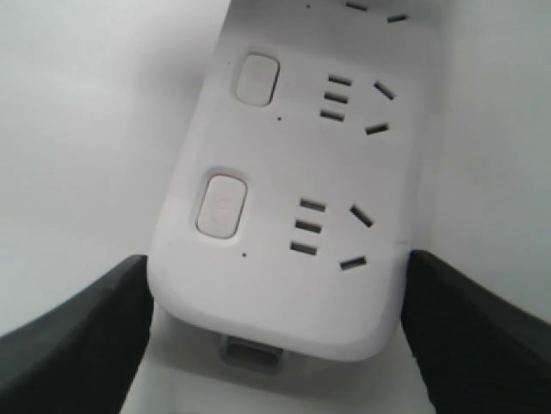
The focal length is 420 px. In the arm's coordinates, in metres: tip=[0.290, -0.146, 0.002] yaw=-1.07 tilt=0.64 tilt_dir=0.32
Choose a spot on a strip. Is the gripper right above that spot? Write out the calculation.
Strip: pixel (284, 172)
Going straight down, the gripper lands at: (279, 301)
Gap right in the picture ≈ -0.001 m
Gap up in the picture ≈ 0.034 m
Picture right, in the arm's axes = (cos(yaw), sin(yaw)) = (cos(-1.07), sin(-1.07)) = (0.480, -0.877)
Picture up, in the arm's axes = (-sin(yaw), cos(yaw)) = (0.877, 0.480)
Move = gap right × picture right + gap up × picture up = -0.001 × (0.480, -0.877) + 0.034 × (0.877, 0.480) = (0.029, 0.017) m
Target = tip + move = (0.290, -0.146) + (0.029, 0.017) = (0.319, -0.129) m
Length of the move = √(0.029² + 0.017²) = 0.034 m
Lined up (within 0.02 m)? 0.034 ≥ 0.02, so no
